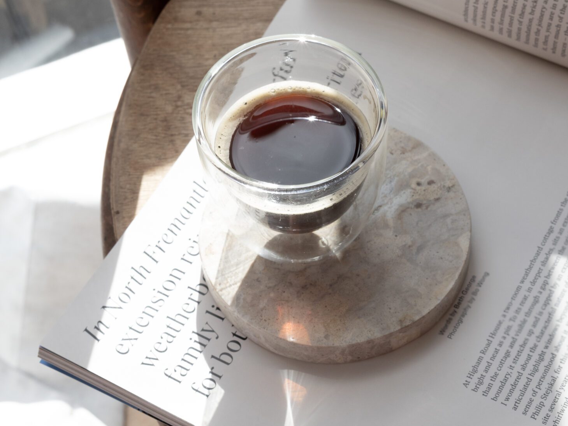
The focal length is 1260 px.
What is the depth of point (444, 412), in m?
0.446
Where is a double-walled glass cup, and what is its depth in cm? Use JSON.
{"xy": [303, 203], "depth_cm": 43.7}
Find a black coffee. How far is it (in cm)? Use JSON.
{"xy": [294, 139], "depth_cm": 46.0}
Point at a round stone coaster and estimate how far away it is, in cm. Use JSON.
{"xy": [362, 275], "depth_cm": 45.8}
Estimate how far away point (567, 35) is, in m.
0.514
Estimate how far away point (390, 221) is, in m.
0.468
